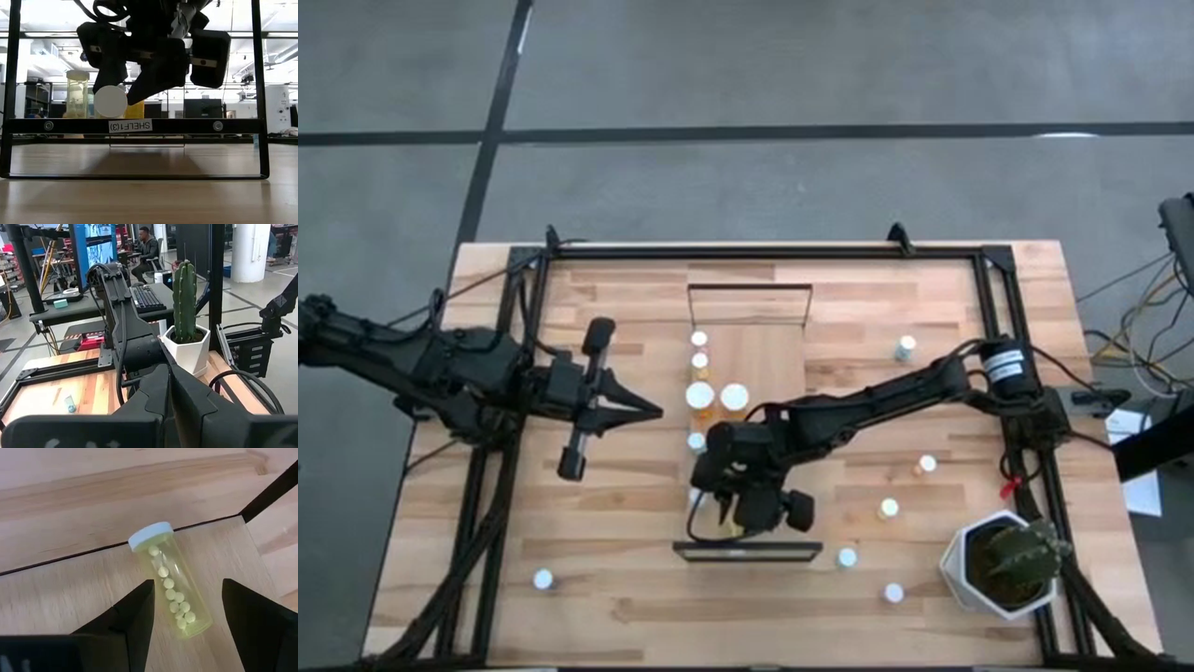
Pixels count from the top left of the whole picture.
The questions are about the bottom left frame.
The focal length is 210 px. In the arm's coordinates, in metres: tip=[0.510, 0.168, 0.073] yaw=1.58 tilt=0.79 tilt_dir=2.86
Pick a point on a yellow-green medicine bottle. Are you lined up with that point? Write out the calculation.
Yellow-green medicine bottle: pixel (173, 593)
Going straight down, the gripper lands at: (180, 597)
Gap right in the image ≈ -0.004 m
Gap up in the image ≈ 0.002 m
Image right, in the arm's axes = (cos(yaw), sin(yaw)) = (cos(1.58), sin(1.58)) = (-0.009, 1.000)
Image up, in the arm's axes = (-sin(yaw), cos(yaw)) = (-1.000, -0.009)
Move = gap right · image right + gap up · image up = -0.004 · (-0.009, 1.000) + 0.002 · (-1.000, -0.009) = (-0.002, -0.004) m
Goal = tip + move = (0.510, 0.168) + (-0.002, -0.004) = (0.508, 0.164) m
Length of the move = √((-0.002)² + (-0.004)²) = 0.004 m
Lined up (within 0.02 m)? 0.004 < 0.02, so yes
